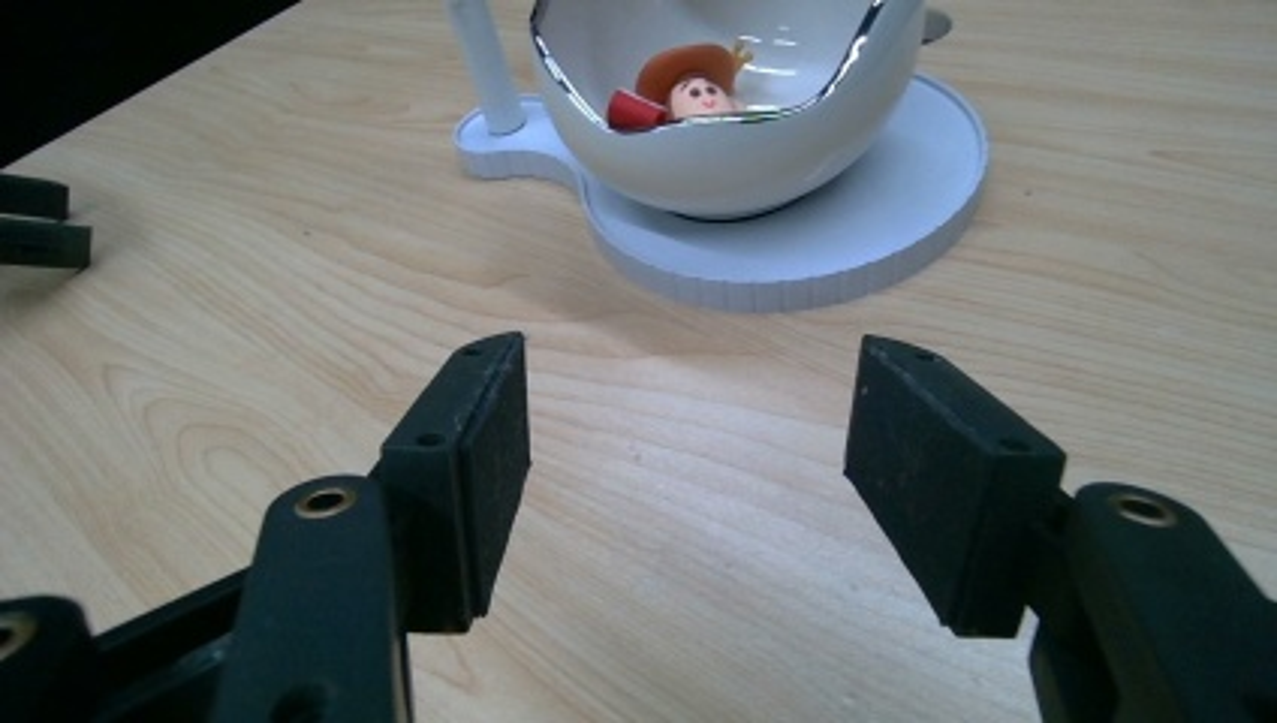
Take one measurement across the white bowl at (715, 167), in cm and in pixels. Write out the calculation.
Physical span ≈ 11.3 cm
Edge pixels: (549, 109), (889, 109)
Apparent span = 889 − 549 = 340 px
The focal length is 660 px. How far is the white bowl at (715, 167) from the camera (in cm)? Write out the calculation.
Depth = focal length × physical span / apparent span = 660 × 11.3 / 340 = 21.9 cm
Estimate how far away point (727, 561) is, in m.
0.182
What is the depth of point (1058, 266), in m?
0.228
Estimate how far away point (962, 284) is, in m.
0.231
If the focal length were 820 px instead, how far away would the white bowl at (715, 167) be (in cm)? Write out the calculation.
Depth = focal length × physical span / apparent span = 820 × 11.3 / 340 = 27.3 cm
